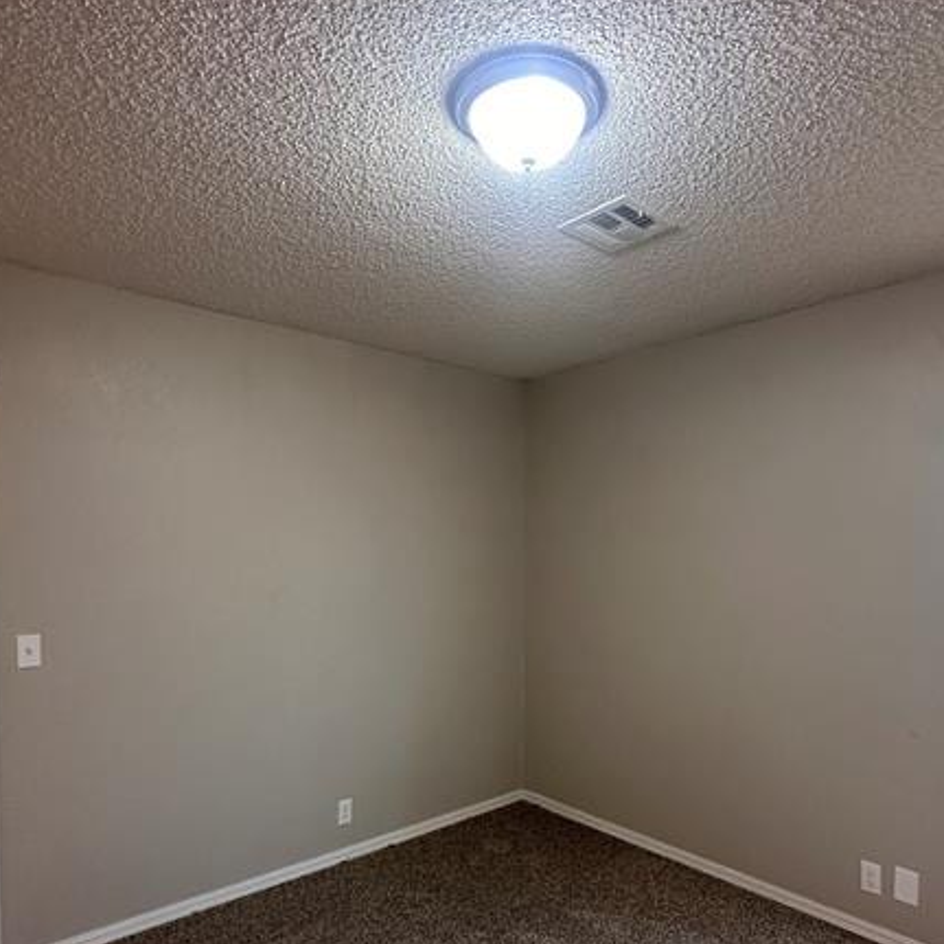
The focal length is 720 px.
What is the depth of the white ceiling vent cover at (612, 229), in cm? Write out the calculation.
Edge pixels: (560, 228), (676, 228)
Physical size ≈ 36.0 cm
Apparent size = 676 − 560 = 116 px
Depth = focal length × physical size / apparent size = 720 × 36.0 / 116 = 223.4 cm
